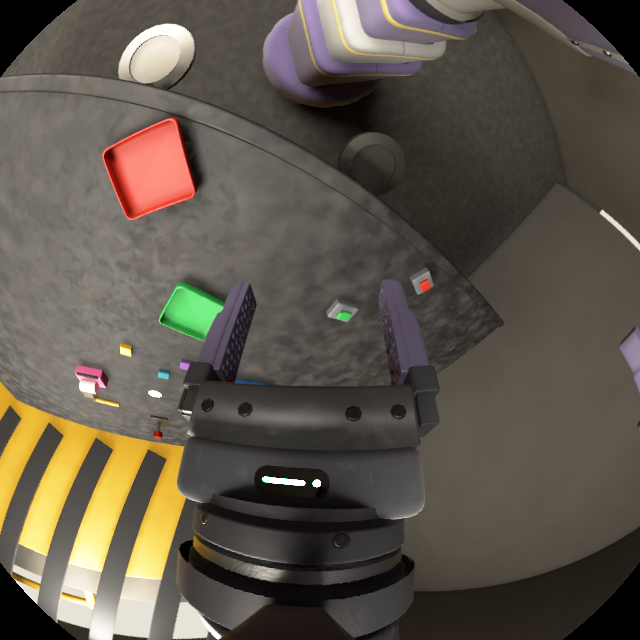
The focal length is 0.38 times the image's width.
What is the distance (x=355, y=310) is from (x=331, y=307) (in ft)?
0.154

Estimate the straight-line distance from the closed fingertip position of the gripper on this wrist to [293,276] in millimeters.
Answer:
265

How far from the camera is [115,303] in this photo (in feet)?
1.080

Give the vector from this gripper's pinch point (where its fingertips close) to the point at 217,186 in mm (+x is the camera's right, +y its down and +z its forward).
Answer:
(-124, -150, 120)

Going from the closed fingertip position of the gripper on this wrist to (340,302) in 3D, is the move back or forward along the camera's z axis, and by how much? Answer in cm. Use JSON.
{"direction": "forward", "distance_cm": 30.7}

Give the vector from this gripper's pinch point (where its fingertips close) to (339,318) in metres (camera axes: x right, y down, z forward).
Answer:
(0.039, 0.012, 0.323)

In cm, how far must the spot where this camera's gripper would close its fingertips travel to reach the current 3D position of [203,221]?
24.4

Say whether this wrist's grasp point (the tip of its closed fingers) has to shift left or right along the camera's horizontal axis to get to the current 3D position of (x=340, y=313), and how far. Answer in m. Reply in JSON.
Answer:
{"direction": "right", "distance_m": 0.040}

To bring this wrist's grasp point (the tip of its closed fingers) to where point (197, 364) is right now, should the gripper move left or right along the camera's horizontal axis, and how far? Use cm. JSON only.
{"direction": "left", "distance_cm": 4.6}

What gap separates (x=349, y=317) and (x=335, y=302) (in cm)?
4.1

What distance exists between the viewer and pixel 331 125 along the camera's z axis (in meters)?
0.778

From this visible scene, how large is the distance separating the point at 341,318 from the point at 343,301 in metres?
0.033

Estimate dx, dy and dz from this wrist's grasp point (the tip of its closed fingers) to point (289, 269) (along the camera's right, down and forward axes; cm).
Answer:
(-4.6, -6.4, 24.4)

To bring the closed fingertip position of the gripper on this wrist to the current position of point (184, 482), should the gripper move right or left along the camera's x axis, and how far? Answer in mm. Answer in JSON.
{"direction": "left", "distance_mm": 35}

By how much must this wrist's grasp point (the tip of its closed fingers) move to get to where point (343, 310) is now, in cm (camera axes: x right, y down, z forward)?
(4.6, -0.2, 31.4)

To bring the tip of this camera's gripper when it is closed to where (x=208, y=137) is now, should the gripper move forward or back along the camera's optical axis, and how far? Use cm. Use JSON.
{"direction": "forward", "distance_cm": 7.0}

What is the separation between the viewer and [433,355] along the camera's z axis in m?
0.738

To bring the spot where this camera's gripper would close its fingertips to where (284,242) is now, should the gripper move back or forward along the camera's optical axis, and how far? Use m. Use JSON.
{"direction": "forward", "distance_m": 0.205}

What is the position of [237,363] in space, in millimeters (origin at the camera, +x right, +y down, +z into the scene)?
(-38, 20, 107)

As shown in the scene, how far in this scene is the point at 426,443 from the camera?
1598mm
